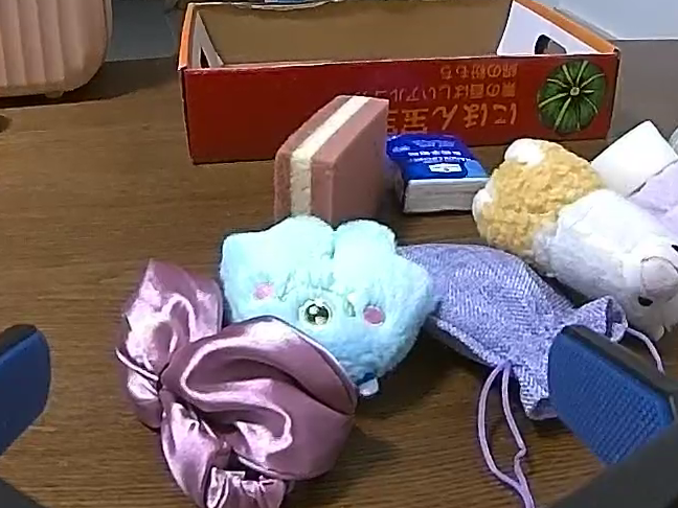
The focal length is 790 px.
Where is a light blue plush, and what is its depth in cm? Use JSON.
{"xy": [322, 289], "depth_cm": 31.3}
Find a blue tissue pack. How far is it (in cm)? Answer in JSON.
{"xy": [437, 168], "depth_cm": 47.5}
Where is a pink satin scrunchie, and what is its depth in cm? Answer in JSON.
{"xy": [239, 398], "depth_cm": 26.0}
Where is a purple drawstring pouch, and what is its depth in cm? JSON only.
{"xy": [500, 320], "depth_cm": 31.1}
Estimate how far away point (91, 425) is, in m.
0.304
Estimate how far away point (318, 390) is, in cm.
26.3
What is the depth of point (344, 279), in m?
0.319
